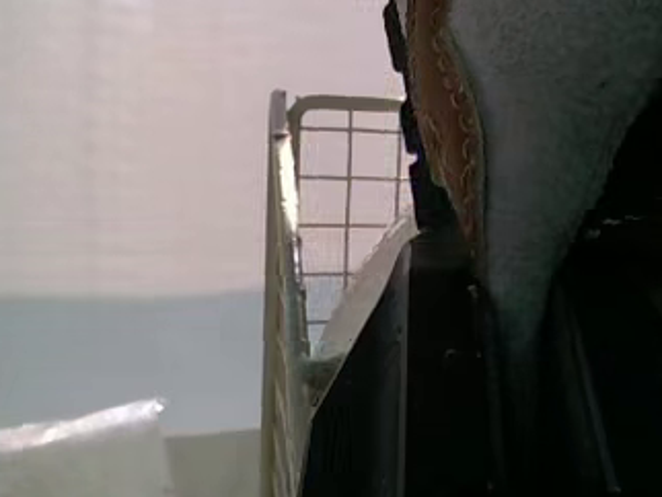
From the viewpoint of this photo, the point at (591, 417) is 6.3 centimeters away.
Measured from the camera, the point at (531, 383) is 7.3 centimeters away.
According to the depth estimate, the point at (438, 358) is 6.7 centimeters from the camera.
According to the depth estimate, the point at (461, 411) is 6.4 centimeters from the camera.
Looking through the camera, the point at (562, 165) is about 6.8 centimeters away.
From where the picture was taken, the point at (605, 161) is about 6.8 centimeters away.
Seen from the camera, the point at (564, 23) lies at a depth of 6.4 centimeters.
